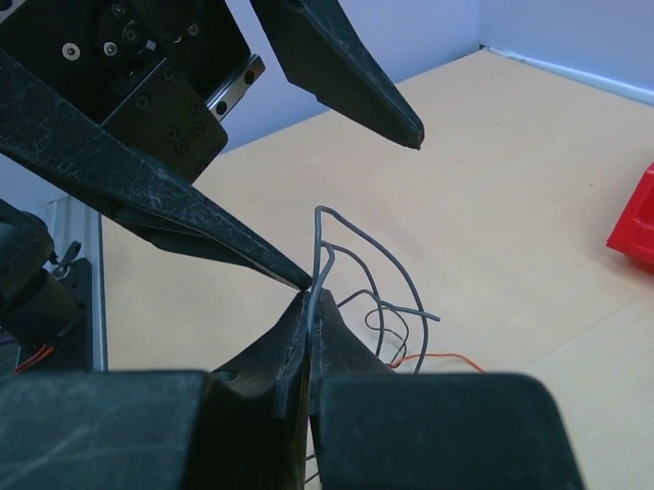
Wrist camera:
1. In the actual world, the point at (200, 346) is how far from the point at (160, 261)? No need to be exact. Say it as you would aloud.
one hundred forty-seven millimetres
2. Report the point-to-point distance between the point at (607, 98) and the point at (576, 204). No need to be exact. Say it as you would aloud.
two hundred thirty-seven millimetres
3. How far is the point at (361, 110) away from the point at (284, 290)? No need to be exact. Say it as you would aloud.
two hundred seventy-three millimetres
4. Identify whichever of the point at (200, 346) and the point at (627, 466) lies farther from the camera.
the point at (200, 346)
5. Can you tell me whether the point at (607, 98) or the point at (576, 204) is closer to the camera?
the point at (576, 204)
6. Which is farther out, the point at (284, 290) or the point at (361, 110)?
the point at (284, 290)
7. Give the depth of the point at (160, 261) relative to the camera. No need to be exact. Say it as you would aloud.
four hundred seventy-six millimetres
